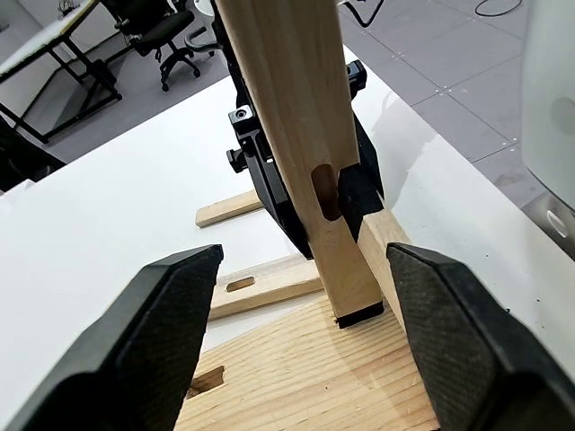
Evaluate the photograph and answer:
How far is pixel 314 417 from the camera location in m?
0.171

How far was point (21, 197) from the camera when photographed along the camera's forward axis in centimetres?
60.0

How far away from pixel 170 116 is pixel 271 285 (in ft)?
1.574

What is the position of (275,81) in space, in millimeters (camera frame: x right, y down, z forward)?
(-7, -51, 92)

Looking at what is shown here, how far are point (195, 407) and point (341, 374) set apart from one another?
11.3cm

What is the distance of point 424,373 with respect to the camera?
2.88 inches

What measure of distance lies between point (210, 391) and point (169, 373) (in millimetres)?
166

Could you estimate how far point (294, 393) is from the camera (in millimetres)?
183

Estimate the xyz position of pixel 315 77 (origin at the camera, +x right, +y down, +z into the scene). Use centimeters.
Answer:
(0.7, -5.3, 9.4)

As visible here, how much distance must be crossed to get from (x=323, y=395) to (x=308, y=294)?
0.266ft

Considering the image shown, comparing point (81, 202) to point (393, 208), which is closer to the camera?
point (393, 208)

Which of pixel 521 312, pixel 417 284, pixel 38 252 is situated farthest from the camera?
pixel 38 252

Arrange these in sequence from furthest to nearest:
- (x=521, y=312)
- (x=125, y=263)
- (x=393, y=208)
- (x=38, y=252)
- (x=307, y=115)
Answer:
(x=38, y=252) → (x=125, y=263) → (x=393, y=208) → (x=521, y=312) → (x=307, y=115)

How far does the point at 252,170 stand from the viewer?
0.156 metres

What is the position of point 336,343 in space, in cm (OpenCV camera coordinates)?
(2.8, 7.8, 19.3)

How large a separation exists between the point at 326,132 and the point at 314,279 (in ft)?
0.483

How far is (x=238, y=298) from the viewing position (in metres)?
0.247

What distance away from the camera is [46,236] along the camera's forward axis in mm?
469

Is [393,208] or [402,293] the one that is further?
[393,208]

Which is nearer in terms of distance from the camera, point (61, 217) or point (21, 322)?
point (21, 322)

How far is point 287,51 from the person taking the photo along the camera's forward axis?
0.087m

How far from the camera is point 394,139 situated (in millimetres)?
314

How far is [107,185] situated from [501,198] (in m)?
0.577
